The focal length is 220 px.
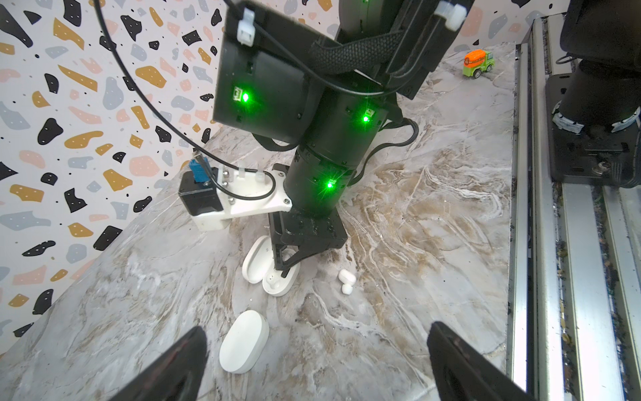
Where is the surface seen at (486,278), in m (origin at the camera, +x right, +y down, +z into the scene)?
(0.170, 0.062, 0.223)

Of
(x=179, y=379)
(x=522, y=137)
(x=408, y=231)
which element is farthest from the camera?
(x=522, y=137)

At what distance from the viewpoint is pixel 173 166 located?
621 millimetres

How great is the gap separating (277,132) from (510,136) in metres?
0.34

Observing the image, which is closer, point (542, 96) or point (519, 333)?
point (519, 333)

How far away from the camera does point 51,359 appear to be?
361mm

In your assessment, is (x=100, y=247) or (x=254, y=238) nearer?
(x=254, y=238)

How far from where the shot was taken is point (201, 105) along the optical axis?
2.156ft

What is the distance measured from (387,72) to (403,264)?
192mm

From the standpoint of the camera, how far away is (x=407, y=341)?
21.5 cm

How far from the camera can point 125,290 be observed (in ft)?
1.31

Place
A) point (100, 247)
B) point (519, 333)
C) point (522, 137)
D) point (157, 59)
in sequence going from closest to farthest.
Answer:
point (519, 333) → point (522, 137) → point (100, 247) → point (157, 59)

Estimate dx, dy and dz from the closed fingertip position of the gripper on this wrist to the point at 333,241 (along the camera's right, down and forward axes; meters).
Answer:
(0.017, -0.023, 0.121)

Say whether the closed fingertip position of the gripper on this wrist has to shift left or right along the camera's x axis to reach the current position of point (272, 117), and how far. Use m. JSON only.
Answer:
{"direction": "left", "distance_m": 0.027}

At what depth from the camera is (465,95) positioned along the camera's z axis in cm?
39.3

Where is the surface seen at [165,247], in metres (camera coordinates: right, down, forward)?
(-0.294, 0.065, 0.435)

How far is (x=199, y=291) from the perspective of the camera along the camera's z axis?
1.113ft

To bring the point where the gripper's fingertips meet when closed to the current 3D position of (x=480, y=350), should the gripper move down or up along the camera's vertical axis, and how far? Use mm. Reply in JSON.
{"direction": "down", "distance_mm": 61}

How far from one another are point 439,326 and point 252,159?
0.49 meters

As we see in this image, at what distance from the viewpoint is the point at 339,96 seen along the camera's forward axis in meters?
0.16

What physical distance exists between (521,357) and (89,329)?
0.58 meters

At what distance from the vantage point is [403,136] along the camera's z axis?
38.5cm

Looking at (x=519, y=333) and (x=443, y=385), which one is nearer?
(x=443, y=385)

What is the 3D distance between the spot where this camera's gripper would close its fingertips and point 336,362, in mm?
160

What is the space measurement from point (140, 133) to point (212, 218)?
517 millimetres

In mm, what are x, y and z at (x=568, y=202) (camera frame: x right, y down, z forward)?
(269, -9, 238)

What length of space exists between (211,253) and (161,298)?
3.78 inches
